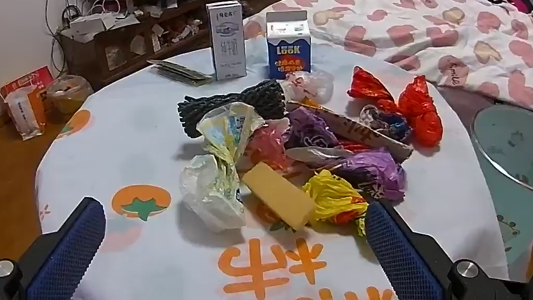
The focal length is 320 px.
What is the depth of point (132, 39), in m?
1.978
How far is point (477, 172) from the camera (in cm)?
28.9
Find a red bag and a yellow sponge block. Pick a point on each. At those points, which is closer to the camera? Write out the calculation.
Red bag: at (416, 103), depth ≈ 35.6 cm
Yellow sponge block: at (287, 200), depth ≈ 26.8 cm
Comparison: 26.8 < 35.6
Closer to the camera: yellow sponge block
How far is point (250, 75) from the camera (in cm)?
57.1
